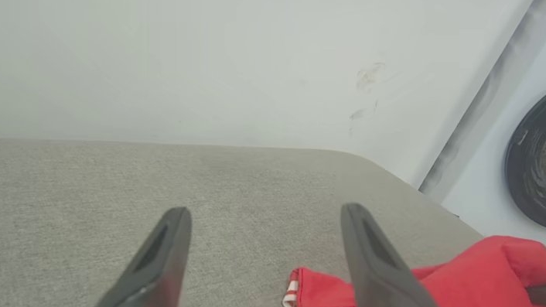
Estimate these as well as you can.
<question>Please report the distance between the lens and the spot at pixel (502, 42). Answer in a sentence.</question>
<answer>In camera coordinates, the spot at pixel (502, 42) has a depth of 116.3 cm.</answer>
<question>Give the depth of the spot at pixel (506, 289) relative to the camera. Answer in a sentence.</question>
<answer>The spot at pixel (506, 289) sits 24.2 cm from the camera.</answer>
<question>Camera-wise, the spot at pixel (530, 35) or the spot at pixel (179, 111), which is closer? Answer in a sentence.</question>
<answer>In the comparison between the spot at pixel (530, 35) and the spot at pixel (179, 111), the closer to the camera is the spot at pixel (179, 111).</answer>
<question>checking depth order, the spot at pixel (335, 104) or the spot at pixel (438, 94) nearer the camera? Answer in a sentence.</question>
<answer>For the spot at pixel (335, 104) versus the spot at pixel (438, 94), closer to the camera is the spot at pixel (335, 104).</answer>
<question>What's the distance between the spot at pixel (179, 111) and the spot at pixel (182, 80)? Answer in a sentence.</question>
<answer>The real-world distance between the spot at pixel (179, 111) and the spot at pixel (182, 80) is approximately 5.2 cm.</answer>
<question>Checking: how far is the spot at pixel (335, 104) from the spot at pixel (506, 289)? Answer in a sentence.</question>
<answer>In the real scene, the spot at pixel (335, 104) and the spot at pixel (506, 289) are separated by 63.6 cm, point to point.</answer>
